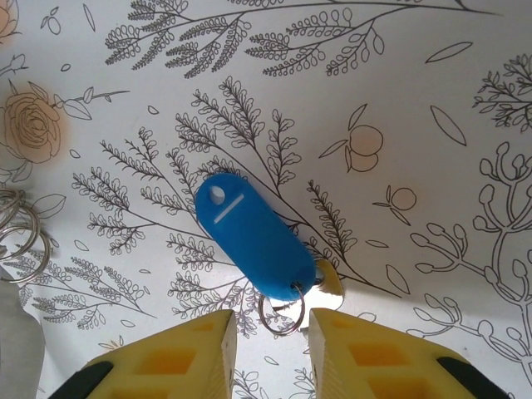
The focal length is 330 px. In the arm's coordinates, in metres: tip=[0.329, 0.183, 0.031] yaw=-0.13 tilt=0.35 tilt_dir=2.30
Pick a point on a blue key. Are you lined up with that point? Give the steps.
Blue key: pixel (253, 237)
Where the gripper would land: (282, 300)
Offset right in the image ≈ -0.010 m
Offset up in the image ≈ 0.021 m
Image right, in the arm's axes = (cos(yaw), sin(yaw)) = (cos(-0.13), sin(-0.13)) = (0.992, -0.130)
Image up, in the arm's axes = (-sin(yaw), cos(yaw)) = (0.130, 0.992)
Move = offset right × image right + offset up × image up = -0.010 × (0.992, -0.130) + 0.021 × (0.130, 0.992) = (-0.007, 0.022) m
New position = tip + move = (0.329, 0.183) + (-0.007, 0.022) = (0.322, 0.205) m
Length of the move = √((-0.007)² + 0.022²) = 0.023 m
Lined up (within 0.02 m)? 0.023 ≥ 0.02, so no
